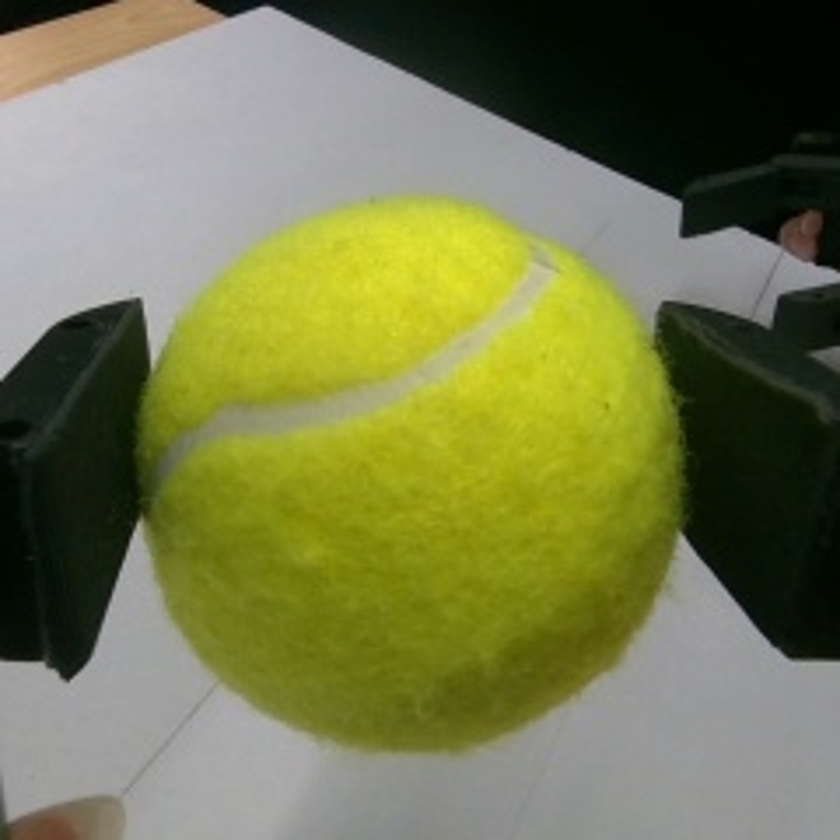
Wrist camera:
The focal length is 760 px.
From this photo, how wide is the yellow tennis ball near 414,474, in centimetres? 6.3
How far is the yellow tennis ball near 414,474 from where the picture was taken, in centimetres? 7.4
